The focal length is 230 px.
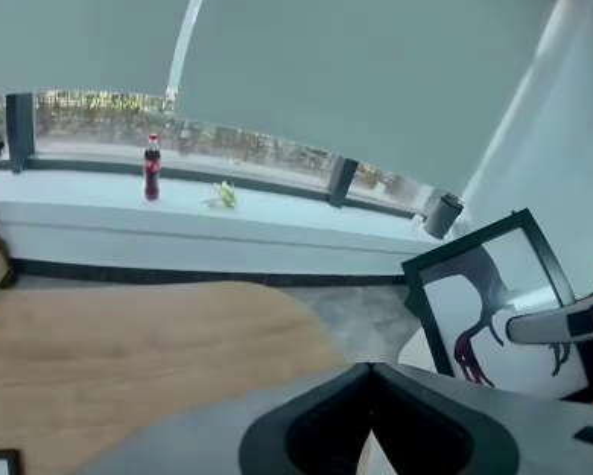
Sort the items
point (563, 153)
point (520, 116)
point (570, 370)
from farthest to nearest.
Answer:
point (520, 116), point (563, 153), point (570, 370)

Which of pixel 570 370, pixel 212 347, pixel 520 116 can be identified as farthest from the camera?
pixel 520 116

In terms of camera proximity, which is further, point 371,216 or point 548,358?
point 371,216

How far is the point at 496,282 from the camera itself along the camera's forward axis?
0.514 feet

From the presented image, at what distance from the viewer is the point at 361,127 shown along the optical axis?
106.3cm

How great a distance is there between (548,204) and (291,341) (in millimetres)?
1646

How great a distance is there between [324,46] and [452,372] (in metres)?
1.152

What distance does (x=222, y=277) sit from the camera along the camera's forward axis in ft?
3.847

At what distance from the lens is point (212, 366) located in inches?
16.08

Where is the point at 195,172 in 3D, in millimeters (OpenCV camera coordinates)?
(-506, -316, 1152)

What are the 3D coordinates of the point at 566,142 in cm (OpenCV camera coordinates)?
(156.3, -65.1, 73.0)

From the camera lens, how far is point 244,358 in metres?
0.435

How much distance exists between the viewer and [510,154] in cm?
109.3

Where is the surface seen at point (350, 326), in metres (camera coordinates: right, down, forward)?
(0.265, 0.468, 1.127)

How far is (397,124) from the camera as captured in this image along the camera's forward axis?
1068 millimetres

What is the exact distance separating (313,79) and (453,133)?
35.39 inches

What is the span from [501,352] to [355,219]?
3.894 feet

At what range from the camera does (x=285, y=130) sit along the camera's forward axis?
1.028 m

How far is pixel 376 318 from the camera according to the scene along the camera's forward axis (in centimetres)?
120.3

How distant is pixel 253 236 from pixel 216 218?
17.6cm

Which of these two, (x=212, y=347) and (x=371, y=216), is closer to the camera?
(x=212, y=347)

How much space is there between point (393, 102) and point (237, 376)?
4.115 ft
